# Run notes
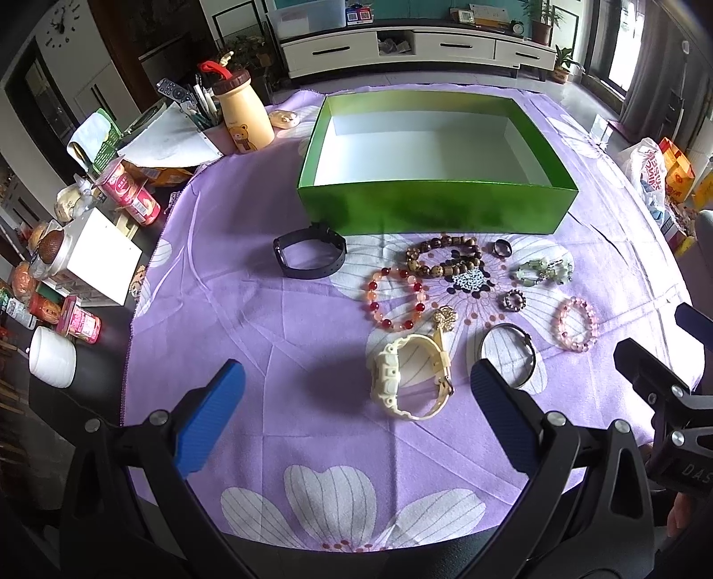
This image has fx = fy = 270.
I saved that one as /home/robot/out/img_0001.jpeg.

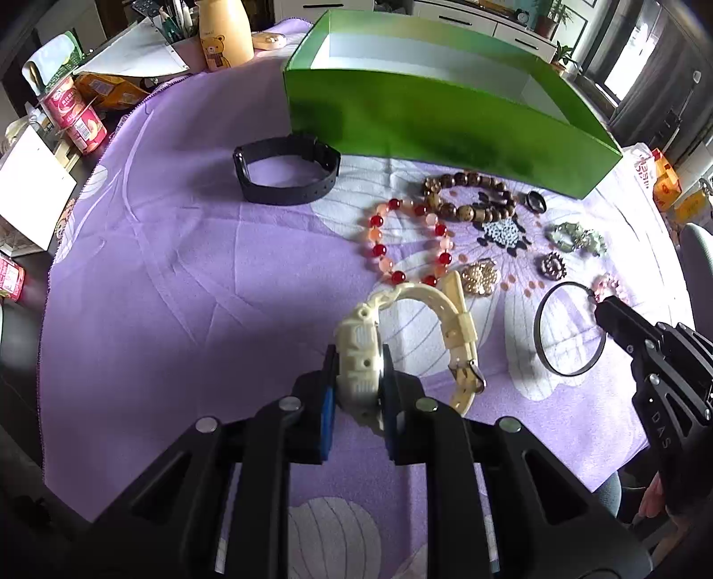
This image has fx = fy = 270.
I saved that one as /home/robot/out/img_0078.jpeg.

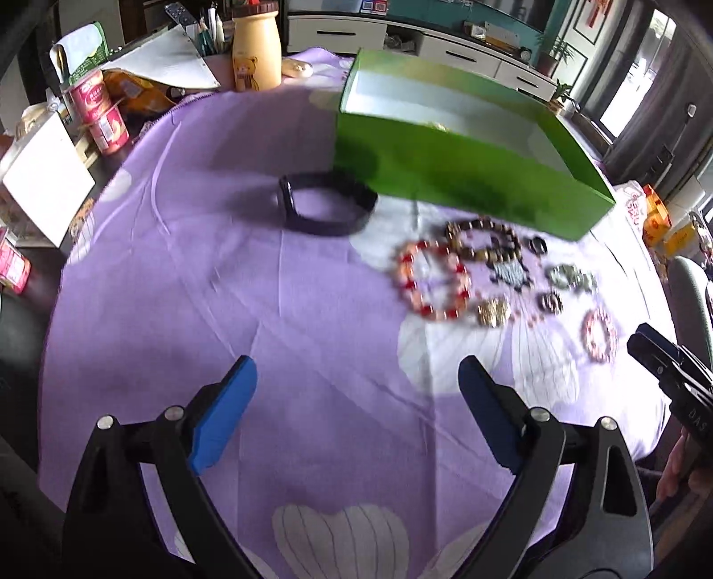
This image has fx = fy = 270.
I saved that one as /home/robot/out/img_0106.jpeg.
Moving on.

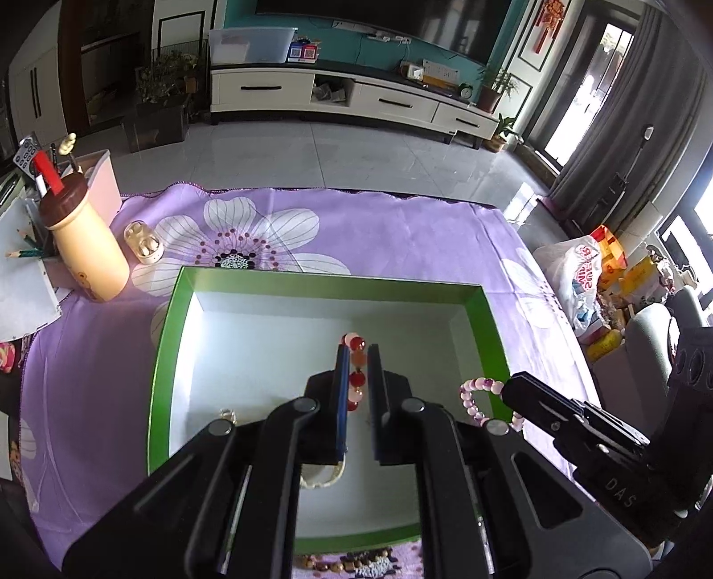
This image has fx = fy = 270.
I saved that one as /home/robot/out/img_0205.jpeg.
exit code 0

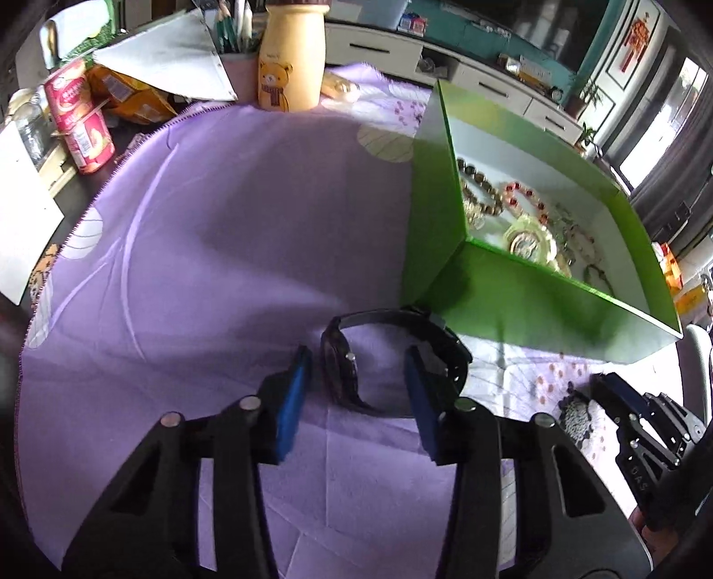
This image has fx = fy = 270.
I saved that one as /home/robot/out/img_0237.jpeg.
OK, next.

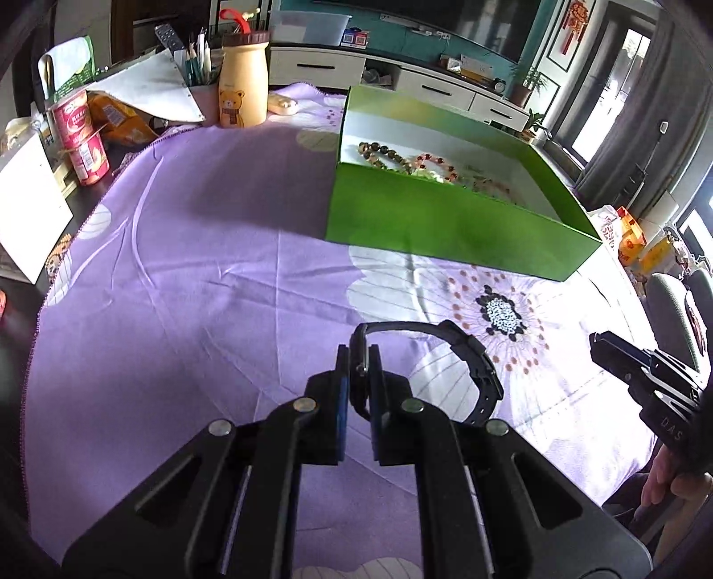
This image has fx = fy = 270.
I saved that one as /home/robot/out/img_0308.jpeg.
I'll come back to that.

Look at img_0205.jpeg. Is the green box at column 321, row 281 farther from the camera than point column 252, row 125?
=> no
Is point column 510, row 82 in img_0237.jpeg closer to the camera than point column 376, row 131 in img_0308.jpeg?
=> no
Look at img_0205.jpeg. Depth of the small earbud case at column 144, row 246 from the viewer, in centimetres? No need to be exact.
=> 25
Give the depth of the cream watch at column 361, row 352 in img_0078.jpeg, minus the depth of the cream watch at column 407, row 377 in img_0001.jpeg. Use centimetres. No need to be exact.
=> -12
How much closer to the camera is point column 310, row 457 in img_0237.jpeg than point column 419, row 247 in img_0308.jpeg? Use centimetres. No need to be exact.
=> 11
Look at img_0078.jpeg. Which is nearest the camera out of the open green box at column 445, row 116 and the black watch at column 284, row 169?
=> open green box
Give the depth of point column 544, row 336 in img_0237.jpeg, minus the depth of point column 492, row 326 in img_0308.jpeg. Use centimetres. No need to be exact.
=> -6
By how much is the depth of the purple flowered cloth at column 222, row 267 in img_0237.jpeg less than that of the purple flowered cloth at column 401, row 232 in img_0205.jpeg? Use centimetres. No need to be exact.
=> 24
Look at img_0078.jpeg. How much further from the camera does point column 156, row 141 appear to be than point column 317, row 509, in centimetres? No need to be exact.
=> 9
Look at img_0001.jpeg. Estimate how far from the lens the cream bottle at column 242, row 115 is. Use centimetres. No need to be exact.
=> 34
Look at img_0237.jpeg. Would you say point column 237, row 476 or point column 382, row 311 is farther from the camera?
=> point column 382, row 311
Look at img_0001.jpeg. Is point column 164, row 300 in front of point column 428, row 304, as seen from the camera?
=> no
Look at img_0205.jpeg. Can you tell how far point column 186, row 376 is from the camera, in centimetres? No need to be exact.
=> 19
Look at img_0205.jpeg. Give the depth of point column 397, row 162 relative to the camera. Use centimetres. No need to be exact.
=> 143
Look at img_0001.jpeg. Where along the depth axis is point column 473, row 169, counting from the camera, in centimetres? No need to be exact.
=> 31
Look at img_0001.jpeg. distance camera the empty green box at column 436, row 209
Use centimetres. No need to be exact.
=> 24
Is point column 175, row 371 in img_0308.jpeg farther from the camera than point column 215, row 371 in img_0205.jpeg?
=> no
